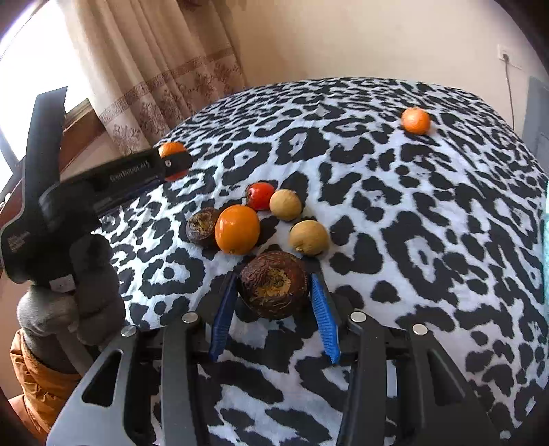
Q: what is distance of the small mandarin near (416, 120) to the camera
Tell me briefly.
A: The z-distance from the camera to the small mandarin near (416, 120) is 18.7 cm.
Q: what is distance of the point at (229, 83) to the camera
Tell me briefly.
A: The z-distance from the camera to the point at (229, 83) is 102.5 cm.
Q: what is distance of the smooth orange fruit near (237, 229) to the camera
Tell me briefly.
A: The z-distance from the camera to the smooth orange fruit near (237, 229) is 16.0 cm.
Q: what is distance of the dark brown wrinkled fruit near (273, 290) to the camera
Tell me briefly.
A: The z-distance from the camera to the dark brown wrinkled fruit near (273, 290) is 10.9 cm.
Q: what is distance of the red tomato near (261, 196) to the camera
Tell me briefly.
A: The z-distance from the camera to the red tomato near (261, 196) is 19.1 cm.
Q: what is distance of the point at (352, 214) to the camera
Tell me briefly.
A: The z-distance from the camera to the point at (352, 214) is 17.0 cm.
